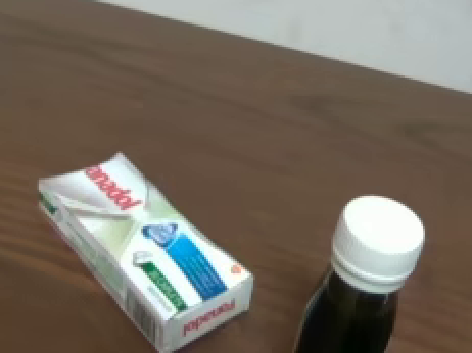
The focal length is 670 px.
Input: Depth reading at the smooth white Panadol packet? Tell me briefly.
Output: About 29.5 cm.
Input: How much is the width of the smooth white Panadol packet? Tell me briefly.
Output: That'd be about 4.8 cm.
